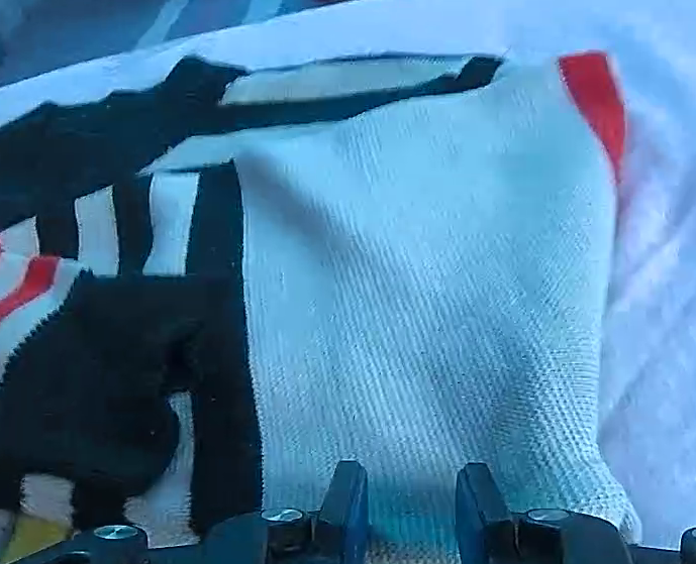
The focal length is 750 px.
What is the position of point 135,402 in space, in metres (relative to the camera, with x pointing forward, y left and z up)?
(0.211, 0.062, -0.034)

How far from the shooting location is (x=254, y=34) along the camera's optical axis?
0.405 metres

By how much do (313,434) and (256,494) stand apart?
2.3cm

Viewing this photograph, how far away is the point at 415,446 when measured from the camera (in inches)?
7.14

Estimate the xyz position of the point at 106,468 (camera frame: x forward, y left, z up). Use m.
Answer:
(0.194, 0.067, -0.050)

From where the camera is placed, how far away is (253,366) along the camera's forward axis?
216mm

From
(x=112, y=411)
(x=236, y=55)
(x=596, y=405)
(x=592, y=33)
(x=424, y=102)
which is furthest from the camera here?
(x=236, y=55)

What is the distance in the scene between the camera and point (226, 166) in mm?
294

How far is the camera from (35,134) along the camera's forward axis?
373mm

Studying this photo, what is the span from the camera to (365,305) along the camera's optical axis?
0.222 m

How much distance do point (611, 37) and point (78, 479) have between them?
28.4 centimetres

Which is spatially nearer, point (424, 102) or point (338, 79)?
point (424, 102)

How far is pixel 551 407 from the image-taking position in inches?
6.94

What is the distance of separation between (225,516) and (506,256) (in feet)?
0.359

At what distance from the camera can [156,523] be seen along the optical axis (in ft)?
0.596

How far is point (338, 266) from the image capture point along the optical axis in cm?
23.6

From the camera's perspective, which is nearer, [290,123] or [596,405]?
[596,405]

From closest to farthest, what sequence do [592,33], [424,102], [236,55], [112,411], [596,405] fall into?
[596,405], [112,411], [424,102], [592,33], [236,55]

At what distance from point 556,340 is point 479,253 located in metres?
0.043

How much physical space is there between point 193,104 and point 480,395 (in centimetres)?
22.0

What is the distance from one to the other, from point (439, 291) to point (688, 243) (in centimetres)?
7.8

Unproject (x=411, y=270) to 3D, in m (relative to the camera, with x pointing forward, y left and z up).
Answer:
(0.228, -0.019, 0.003)

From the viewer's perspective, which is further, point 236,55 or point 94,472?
point 236,55
